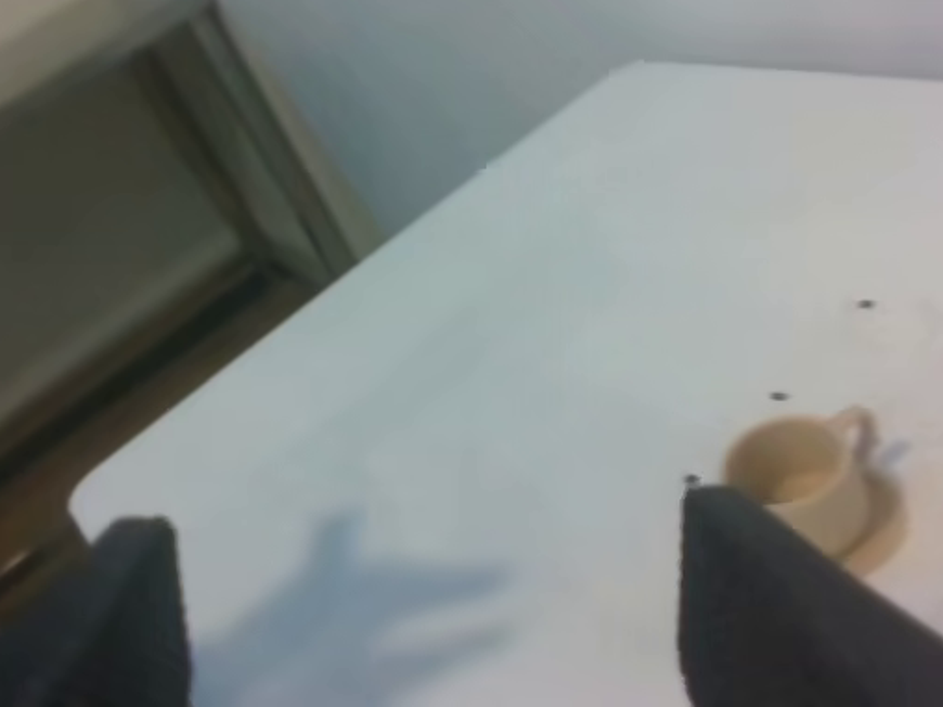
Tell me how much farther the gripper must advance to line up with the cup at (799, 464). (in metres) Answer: 0.322 metres
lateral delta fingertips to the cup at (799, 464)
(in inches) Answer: 7.5 inches to the right
